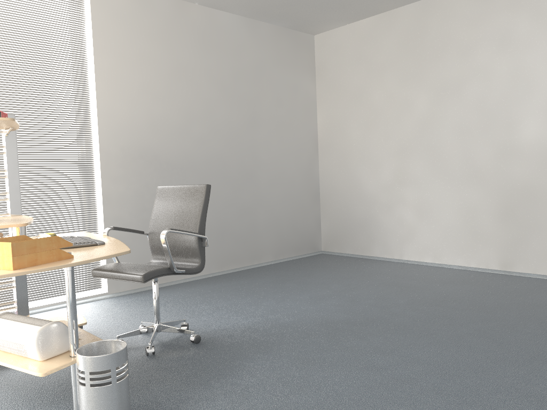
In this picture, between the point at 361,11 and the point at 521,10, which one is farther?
the point at 361,11

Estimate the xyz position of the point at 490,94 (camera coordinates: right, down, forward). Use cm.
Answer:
(221, -112, 483)

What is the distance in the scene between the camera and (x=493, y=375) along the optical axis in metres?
2.46

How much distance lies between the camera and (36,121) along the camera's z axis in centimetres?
411

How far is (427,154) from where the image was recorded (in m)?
5.38

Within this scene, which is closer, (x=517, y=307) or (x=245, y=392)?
(x=245, y=392)

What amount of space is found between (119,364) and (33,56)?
10.5 feet

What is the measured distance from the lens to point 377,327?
3.30m

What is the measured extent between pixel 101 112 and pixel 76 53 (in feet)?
1.86

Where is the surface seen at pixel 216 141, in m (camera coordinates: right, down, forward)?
(-0.65, -0.72, 5.35)

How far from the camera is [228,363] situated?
9.08 ft

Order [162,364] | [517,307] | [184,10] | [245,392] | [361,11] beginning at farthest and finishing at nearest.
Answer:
1. [361,11]
2. [184,10]
3. [517,307]
4. [162,364]
5. [245,392]

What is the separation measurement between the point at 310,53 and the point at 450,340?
452 centimetres

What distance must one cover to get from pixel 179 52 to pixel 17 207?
2.56m

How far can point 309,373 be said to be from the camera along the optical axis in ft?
8.45

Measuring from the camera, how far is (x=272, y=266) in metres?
5.74

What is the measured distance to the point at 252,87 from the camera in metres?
5.71

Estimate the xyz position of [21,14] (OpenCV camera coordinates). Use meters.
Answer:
(-2.14, -1.61, 4.02)

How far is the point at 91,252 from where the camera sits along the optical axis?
7.79 feet

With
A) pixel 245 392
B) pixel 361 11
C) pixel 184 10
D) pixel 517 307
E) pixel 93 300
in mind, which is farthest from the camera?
pixel 361 11

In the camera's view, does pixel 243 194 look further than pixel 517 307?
Yes

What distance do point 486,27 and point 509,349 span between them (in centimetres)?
343

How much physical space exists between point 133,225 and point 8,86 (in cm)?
162
